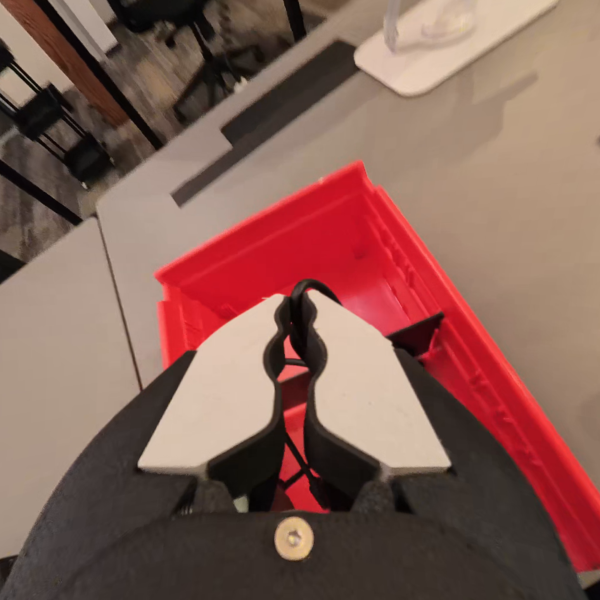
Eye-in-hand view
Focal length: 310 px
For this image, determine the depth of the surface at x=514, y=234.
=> About 30.6 cm.
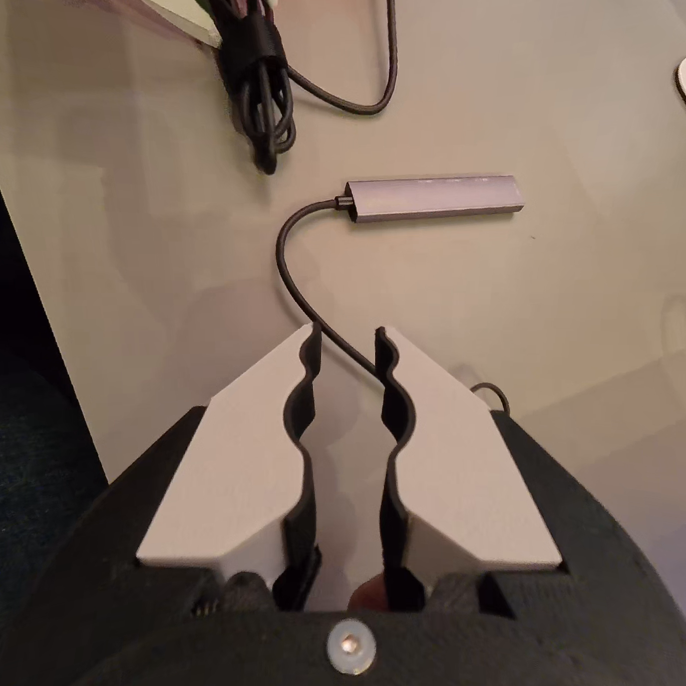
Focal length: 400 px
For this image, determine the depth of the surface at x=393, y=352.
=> About 11.7 cm.
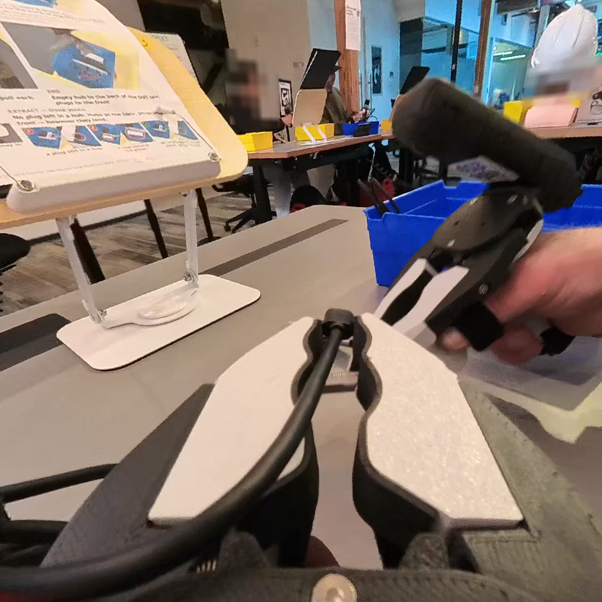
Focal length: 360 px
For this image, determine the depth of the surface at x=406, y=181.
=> About 433.1 cm.
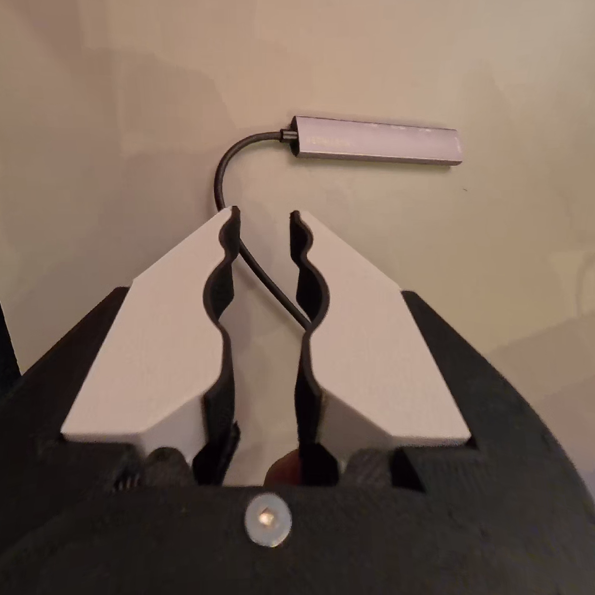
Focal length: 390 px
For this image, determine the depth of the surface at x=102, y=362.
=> About 7.4 cm.
